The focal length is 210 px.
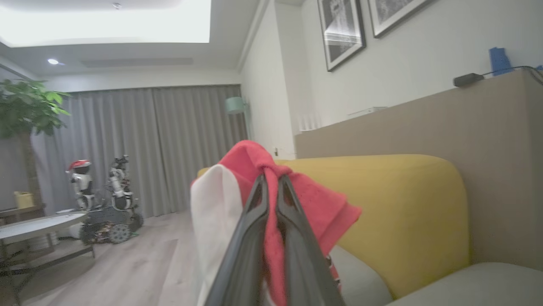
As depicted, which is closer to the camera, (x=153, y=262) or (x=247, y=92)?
(x=153, y=262)

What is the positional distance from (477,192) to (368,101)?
2.913 ft

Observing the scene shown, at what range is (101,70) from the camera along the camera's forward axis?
304.3 cm

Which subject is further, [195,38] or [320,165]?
[195,38]

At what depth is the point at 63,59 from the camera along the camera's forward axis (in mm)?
2614

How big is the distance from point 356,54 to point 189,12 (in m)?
1.905

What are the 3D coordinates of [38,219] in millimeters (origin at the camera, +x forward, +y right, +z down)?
(1660, -1975, 482)

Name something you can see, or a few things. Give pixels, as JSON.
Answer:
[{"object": "garment", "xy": [327, 204]}]

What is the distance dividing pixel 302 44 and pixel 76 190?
3242 millimetres

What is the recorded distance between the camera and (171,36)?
8.450 feet

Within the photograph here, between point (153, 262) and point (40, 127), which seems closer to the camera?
point (153, 262)

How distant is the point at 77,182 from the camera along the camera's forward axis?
2611mm

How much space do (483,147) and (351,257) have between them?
0.558 m

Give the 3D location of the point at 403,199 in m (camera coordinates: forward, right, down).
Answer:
(0.605, 0.391, 0.111)

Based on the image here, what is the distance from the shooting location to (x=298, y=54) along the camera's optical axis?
1.960m

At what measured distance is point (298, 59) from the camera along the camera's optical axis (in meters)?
1.959

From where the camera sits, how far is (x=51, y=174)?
282.1 centimetres

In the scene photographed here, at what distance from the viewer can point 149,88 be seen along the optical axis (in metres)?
3.268
